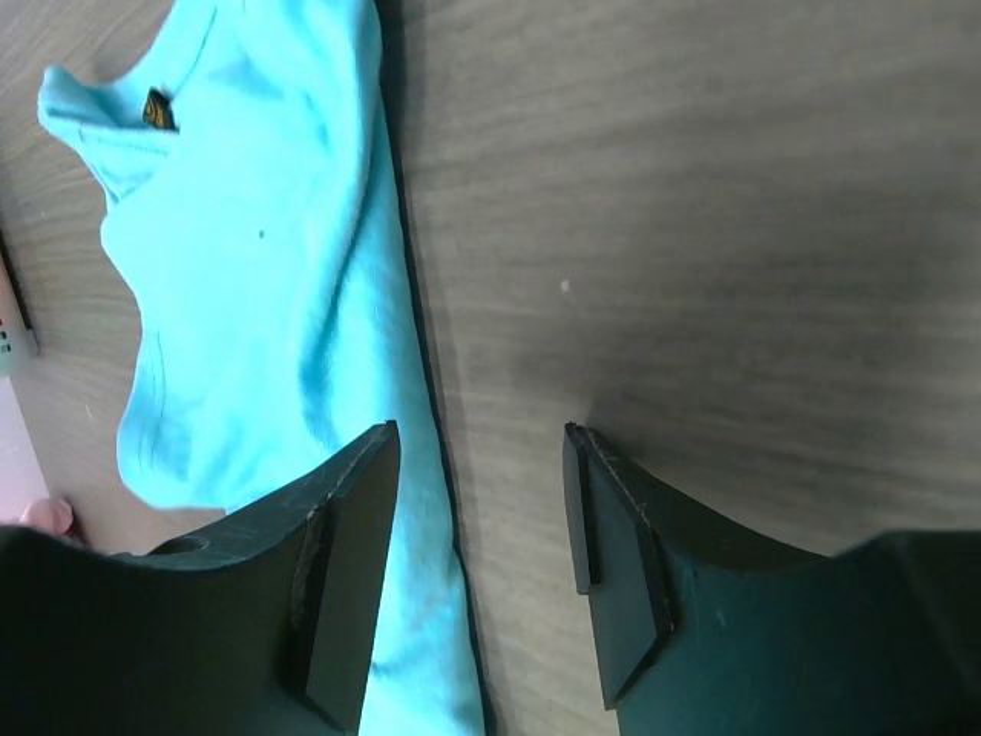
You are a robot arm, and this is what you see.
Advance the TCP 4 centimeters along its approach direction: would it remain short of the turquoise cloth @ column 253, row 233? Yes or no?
yes
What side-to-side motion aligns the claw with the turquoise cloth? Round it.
left: 7 centimeters
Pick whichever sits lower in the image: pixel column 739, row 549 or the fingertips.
pixel column 739, row 549
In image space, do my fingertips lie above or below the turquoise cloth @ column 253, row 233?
below
